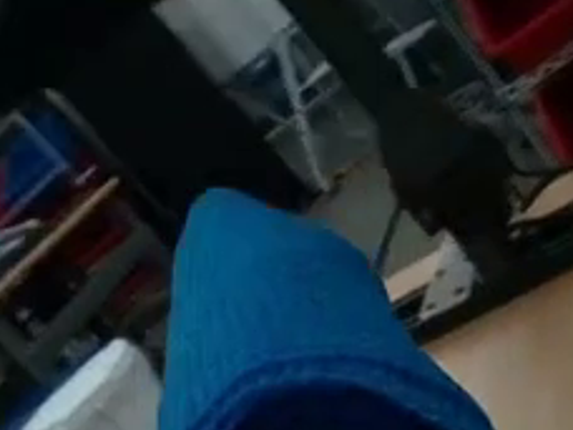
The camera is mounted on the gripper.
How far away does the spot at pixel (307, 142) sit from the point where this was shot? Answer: Looks like 516 cm.
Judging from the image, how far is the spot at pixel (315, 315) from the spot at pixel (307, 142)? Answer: Best guess: 508 cm.
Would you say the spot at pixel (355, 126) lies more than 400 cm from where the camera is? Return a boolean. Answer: true
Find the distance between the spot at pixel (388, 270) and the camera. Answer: Close to 318 cm.
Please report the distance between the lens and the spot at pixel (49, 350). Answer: Around 359 cm.
